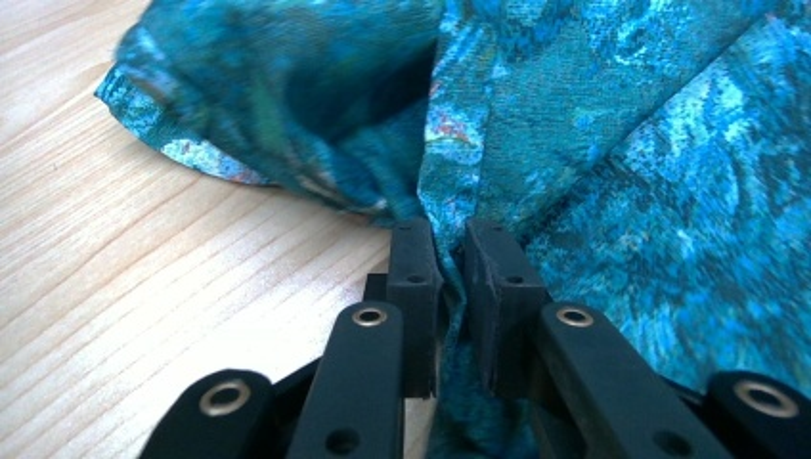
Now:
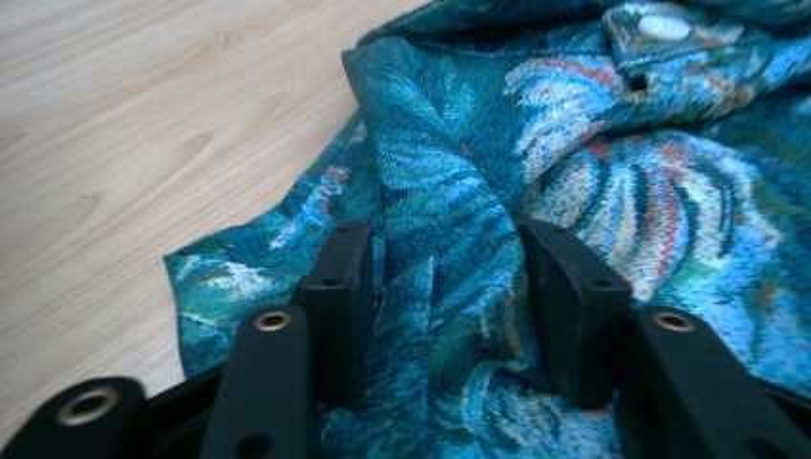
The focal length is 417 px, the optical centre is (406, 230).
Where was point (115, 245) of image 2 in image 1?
[14, 159]
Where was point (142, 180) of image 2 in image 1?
[41, 105]
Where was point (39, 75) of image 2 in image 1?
out of view
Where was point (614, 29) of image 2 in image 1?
out of view
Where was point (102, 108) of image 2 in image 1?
out of view
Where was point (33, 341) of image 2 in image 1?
out of view
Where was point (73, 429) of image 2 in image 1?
on the gripper
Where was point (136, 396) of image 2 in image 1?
on the gripper
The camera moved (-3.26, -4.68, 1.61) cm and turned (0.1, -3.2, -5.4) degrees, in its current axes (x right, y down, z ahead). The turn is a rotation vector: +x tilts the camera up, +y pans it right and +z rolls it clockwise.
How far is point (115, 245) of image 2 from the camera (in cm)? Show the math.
Same point in image 1: (14, 159)
Lens distortion: small
With the camera's turn undone = (14, 159) rotated by (-0.1, 3.2, 5.4) degrees = (64, 129)
Shift in y = 129 - 245 = -116 px
Pixels from centre = 129 - 230 = -101 px
Depth = (focal length * move down - pixels from centre * move ahead) / shift = (417 * (-4.68) - (-101) * 1.61) / (-116) = (-1951.56 - (-162.61)) / (-116) = -1788.95 / (-116) = 15.4 cm
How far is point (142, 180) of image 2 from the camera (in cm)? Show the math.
Same point in image 1: (41, 105)
Lens distortion: small
With the camera's turn undone = (41, 105) rotated by (-0.1, 3.2, 5.4) degrees = (93, 80)
Shift in y = 80 - 180 = -100 px
Pixels from centre = 80 - 230 = -150 px
Depth = (focal length * move down - pixels from centre * move ahead) / shift = (417 * (-4.68) - (-150) * 1.61) / (-100) = (-1951.56 - (-241.5)) / (-100) = -1710.06 / (-100) = 17.1 cm
